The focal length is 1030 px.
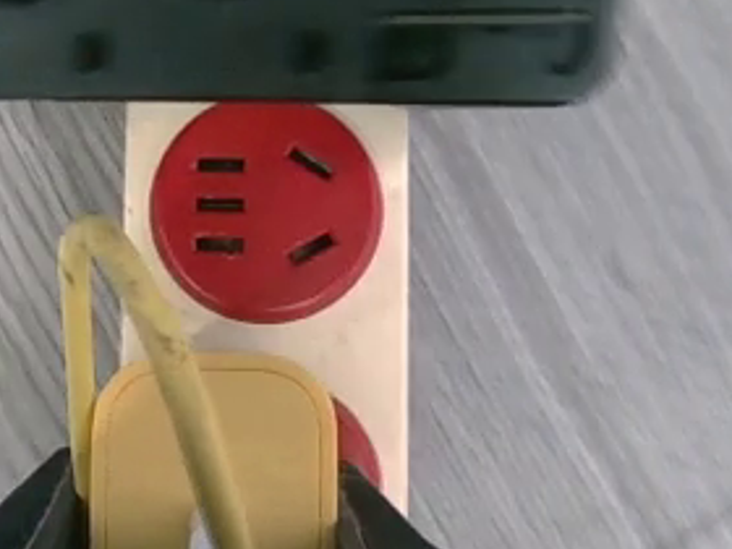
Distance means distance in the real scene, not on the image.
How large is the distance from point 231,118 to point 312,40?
0.205 feet

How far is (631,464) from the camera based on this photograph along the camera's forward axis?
0.676 ft

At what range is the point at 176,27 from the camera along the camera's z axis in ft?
0.298

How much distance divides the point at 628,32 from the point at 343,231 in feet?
0.315

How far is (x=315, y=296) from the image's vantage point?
0.491 ft

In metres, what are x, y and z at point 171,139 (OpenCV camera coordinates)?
(-0.030, -0.020, 0.154)

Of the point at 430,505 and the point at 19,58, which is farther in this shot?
the point at 430,505

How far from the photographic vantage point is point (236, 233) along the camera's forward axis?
149 mm

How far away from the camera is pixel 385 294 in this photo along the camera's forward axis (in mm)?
159

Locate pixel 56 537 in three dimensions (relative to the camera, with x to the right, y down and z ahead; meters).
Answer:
(-0.033, 0.028, 0.106)

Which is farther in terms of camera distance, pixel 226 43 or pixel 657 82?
pixel 657 82

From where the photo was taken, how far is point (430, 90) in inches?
3.80

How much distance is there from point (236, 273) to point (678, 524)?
0.363 ft

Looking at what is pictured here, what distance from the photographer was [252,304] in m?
0.148

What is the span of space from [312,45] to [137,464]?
0.058 meters

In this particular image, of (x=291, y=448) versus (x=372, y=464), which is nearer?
(x=291, y=448)

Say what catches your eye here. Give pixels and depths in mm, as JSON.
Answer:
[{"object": "yellow plug", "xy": [210, 518], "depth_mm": 119}]

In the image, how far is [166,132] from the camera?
15.5cm
